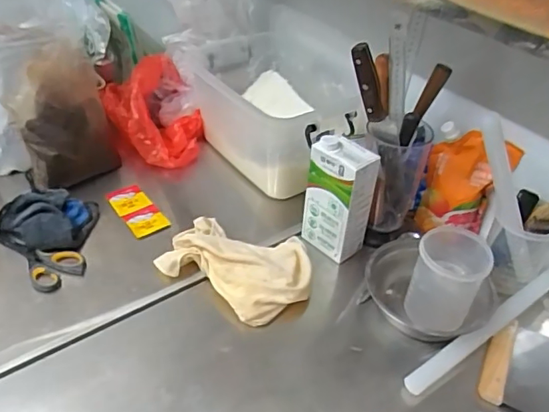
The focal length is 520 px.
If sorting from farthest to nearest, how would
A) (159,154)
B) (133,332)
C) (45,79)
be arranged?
1. (159,154)
2. (45,79)
3. (133,332)

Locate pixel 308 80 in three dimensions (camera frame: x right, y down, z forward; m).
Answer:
(0.073, -0.276, 1.130)

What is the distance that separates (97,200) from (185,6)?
17.22 inches

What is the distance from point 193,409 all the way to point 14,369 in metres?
0.250

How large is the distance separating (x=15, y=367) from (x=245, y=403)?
316 millimetres

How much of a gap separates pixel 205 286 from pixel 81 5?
2.594ft

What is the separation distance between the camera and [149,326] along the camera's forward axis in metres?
0.770

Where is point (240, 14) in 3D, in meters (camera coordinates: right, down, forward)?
(-0.076, -0.426, 1.148)

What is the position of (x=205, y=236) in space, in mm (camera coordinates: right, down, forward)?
(-113, 50, 849)

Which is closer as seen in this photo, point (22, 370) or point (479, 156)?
point (22, 370)

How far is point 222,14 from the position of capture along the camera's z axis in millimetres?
1159

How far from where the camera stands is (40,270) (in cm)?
83.8

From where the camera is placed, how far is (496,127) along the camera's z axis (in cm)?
76.2

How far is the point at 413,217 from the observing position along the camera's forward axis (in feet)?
3.126

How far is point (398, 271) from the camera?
2.770 feet

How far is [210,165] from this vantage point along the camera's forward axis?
1085mm

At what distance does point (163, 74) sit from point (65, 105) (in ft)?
0.870

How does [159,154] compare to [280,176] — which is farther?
[159,154]

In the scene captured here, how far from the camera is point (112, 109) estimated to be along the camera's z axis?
43.23 inches

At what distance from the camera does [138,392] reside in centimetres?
68.3

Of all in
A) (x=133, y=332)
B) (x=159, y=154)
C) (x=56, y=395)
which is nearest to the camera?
(x=56, y=395)

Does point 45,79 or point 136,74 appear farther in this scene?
point 136,74

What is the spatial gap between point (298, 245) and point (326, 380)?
0.773 feet
